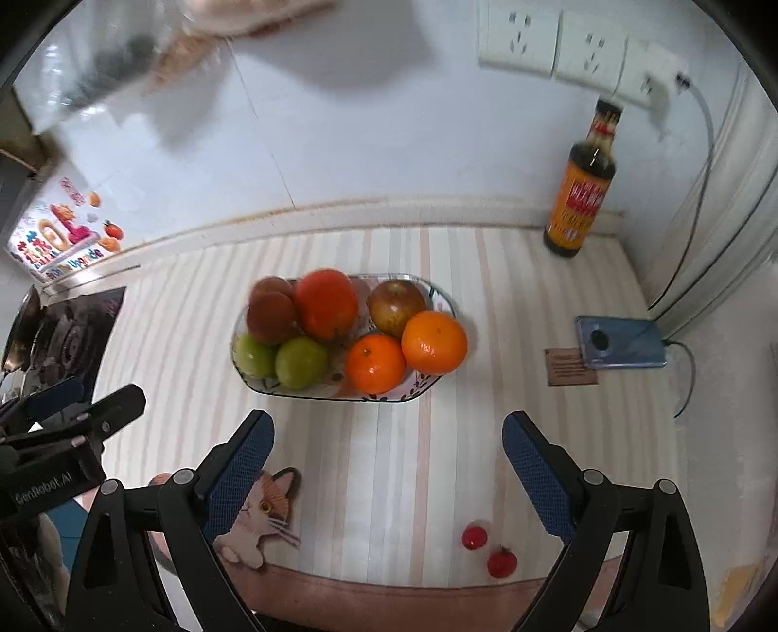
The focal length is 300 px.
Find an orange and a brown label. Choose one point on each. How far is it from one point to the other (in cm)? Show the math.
Orange: pixel (433, 339), depth ≈ 26.9 cm
Brown label: pixel (582, 191), depth ≈ 27.8 cm
Offset in the image plane ≈ 26.1 cm
Depth offset = 27.8 - 26.9 = 0.9 cm
Straight-line distance = √(offset in the image plane² + depth offset²) = √(26.1² + 0.9²) = 26.1 cm
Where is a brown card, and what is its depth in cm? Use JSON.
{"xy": [565, 369], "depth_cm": 31.2}
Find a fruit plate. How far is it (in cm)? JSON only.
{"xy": [333, 387], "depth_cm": 32.1}
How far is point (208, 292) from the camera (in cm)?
42.8
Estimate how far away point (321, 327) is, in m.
0.308
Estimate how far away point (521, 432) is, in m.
0.094
